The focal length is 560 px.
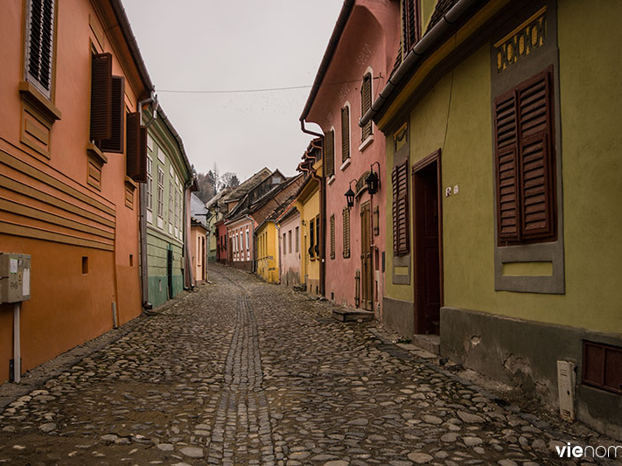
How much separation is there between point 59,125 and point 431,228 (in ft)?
16.8

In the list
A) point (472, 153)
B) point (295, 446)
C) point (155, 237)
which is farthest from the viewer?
point (155, 237)

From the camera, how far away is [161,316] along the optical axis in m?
12.5

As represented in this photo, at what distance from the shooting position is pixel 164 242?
16.6m

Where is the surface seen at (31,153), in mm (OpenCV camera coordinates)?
(-2938, -836, 5914)

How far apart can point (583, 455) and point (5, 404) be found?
170 inches

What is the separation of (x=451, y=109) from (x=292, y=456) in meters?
4.62

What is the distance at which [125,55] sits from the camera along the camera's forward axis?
10605 mm

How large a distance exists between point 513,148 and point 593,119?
1.10m

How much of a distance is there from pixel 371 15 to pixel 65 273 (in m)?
6.87

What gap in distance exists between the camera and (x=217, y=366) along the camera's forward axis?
6.74 metres

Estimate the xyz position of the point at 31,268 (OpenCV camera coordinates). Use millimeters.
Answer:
(-2936, 377, 5930)

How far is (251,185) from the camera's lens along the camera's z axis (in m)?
54.8

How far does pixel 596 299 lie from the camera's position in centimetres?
394

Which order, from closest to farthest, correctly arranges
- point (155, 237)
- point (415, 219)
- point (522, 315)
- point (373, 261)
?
point (522, 315) → point (415, 219) → point (373, 261) → point (155, 237)

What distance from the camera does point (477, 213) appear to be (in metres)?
5.98

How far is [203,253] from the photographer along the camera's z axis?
106 ft

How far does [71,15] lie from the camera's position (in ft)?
24.1

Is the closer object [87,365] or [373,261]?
[87,365]

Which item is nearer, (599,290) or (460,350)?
(599,290)

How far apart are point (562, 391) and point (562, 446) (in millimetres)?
643

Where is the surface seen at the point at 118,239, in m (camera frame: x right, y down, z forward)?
(-3.54, 0.11, 10.34)

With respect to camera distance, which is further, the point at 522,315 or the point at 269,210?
the point at 269,210
